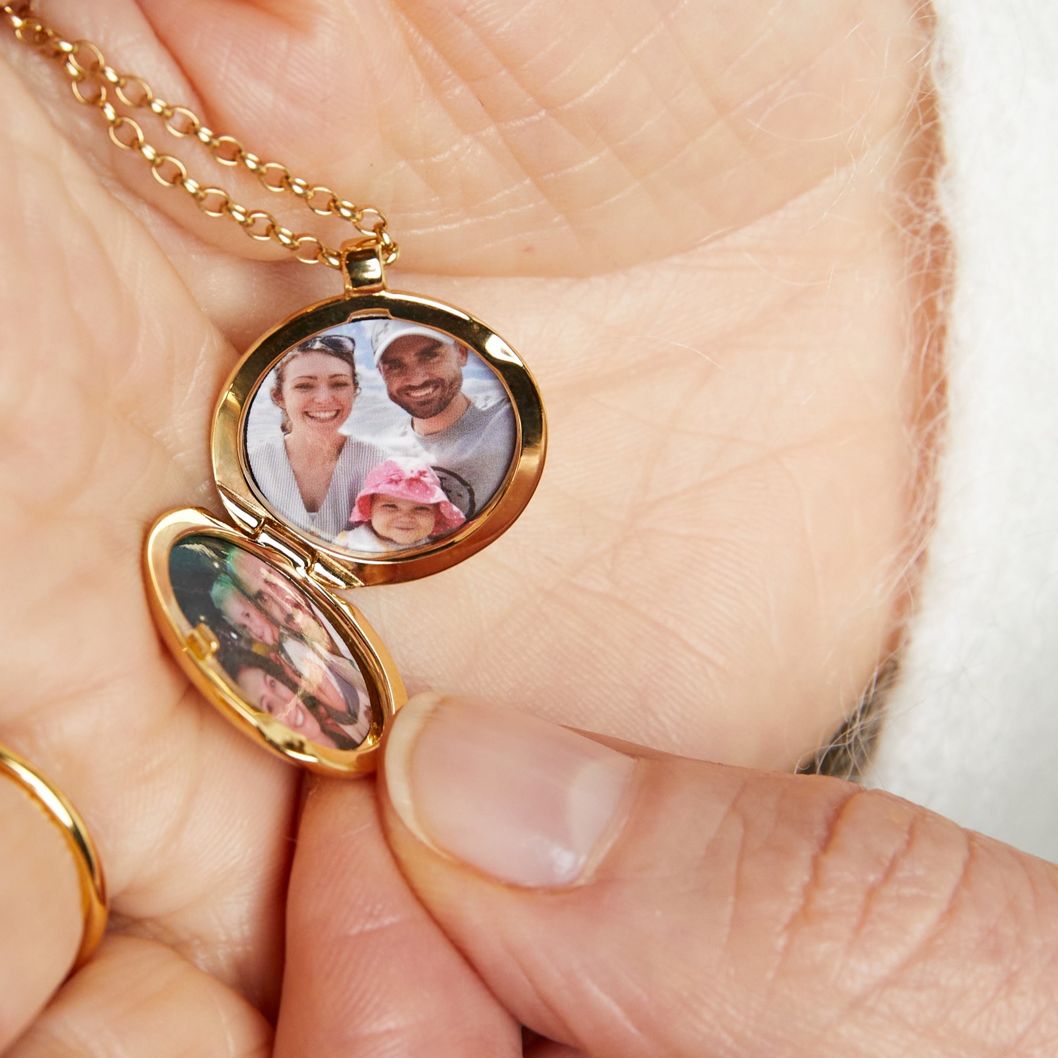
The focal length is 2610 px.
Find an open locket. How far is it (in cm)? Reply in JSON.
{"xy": [373, 518], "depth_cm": 18.9}
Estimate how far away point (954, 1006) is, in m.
0.163
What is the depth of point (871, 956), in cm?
16.3
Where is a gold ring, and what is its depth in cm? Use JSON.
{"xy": [51, 812], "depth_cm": 16.8}
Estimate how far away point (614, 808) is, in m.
0.172
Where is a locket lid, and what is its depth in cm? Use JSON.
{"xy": [376, 466], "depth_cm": 18.8}
